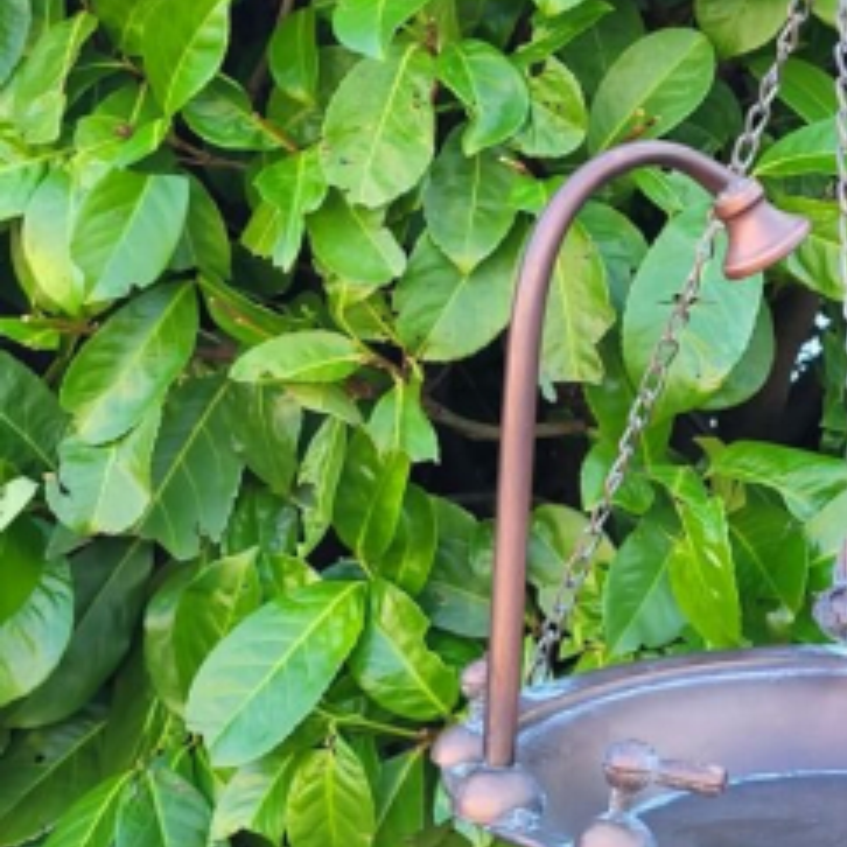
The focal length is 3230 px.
- closer one (the curved faucet spout, the point at (x=449, y=561)): the curved faucet spout
- the shallow metal dish camera depth: 1.24 metres
- the point at (x=470, y=316) camera distance: 1.36 metres
- distance from camera to the point at (x=33, y=663): 1.39 metres
